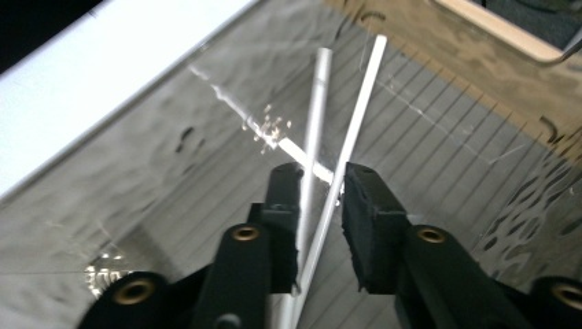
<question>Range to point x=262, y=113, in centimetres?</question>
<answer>Approximately 19.3 cm.</answer>
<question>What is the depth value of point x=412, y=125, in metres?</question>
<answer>Estimated at 0.187 m.</answer>
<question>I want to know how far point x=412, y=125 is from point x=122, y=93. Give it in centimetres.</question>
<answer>~19.6 cm</answer>
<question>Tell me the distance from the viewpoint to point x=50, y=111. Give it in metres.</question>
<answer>Close to 0.204 m.</answer>
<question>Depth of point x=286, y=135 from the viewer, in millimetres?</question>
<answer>That's 188 mm.</answer>
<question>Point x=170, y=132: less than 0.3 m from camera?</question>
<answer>yes</answer>
